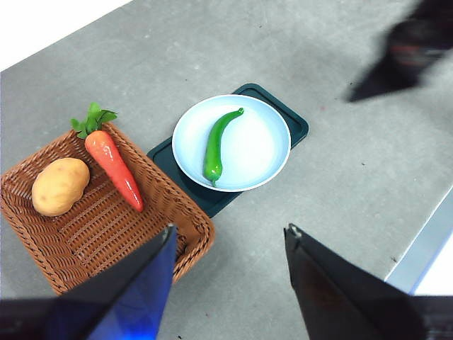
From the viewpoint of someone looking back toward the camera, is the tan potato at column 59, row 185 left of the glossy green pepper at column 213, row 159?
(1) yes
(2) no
(2) no
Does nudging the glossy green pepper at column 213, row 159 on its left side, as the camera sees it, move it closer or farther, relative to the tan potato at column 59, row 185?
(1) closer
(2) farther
(2) farther
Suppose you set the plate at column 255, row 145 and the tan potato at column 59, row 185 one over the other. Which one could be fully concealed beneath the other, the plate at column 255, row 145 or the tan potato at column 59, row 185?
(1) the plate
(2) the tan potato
(2) the tan potato
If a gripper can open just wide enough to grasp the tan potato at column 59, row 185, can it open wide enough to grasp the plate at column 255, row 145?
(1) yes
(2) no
(2) no
